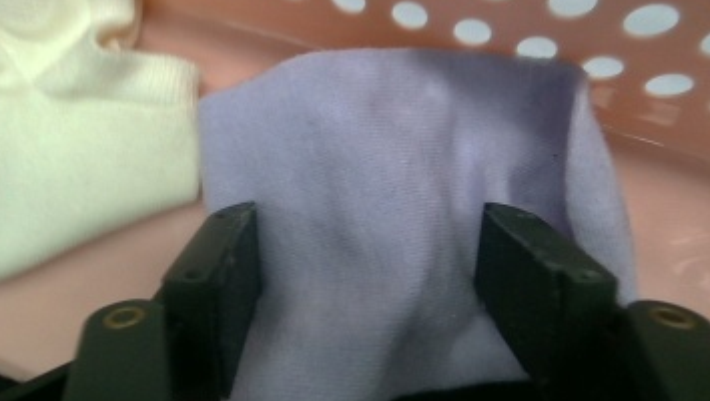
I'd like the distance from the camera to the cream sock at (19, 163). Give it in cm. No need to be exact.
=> About 10 centimetres.
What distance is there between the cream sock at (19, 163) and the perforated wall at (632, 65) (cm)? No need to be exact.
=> About 14 centimetres.
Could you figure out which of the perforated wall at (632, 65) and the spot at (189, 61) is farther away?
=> The spot at (189, 61).
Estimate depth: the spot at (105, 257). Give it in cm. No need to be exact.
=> About 11 centimetres.
